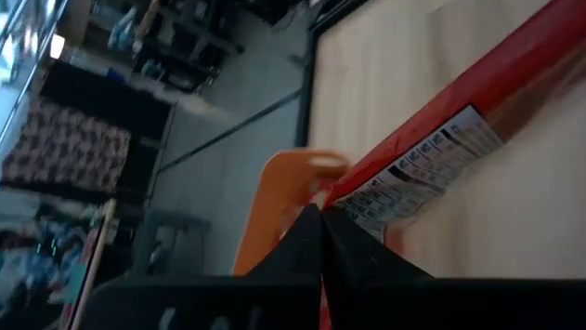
1. Along the viewing direction, how far away is the spot at pixel [104, 217]?
[a] 972.1cm [b] 228.5cm [c] 471.3cm [d] 2004.8cm
[b] 228.5cm
2. Depth to the spot at pixel [358, 35], please.
[a] 27.9cm [b] 56.5cm
[b] 56.5cm
3. Of the spot at pixel [2, 201] and the spot at pixel [404, 176], which has the smaller depth?
[a] the spot at pixel [404, 176] [b] the spot at pixel [2, 201]
[a] the spot at pixel [404, 176]
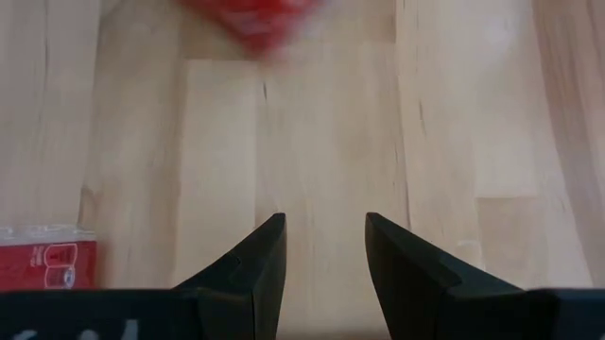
4. Along the viewing direction, how far away is the spot at pixel [186, 233]?
[a] 16.5cm [b] 33.1cm
[a] 16.5cm
5. Depth to the spot at pixel [228, 278], please.
[a] 12.2cm [b] 6.1cm
[b] 6.1cm
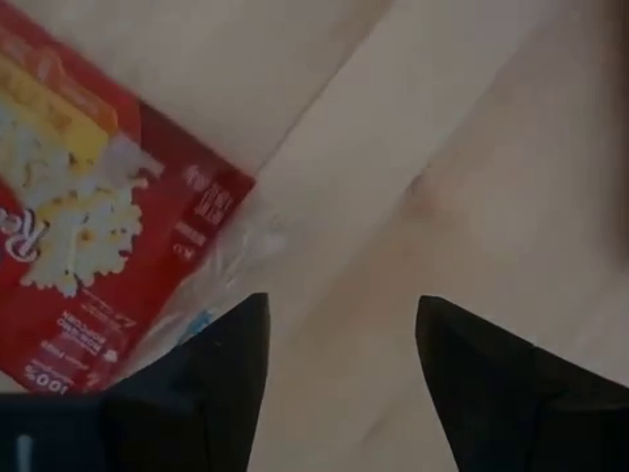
6. Along the viewing direction, how far away is the spot at pixel [380, 371]?
[a] 17.1cm [b] 33.4cm
[a] 17.1cm
7. Depth to the spot at pixel [473, 227], please.
[a] 17.1cm [b] 4.2cm [c] 8.5cm
[a] 17.1cm
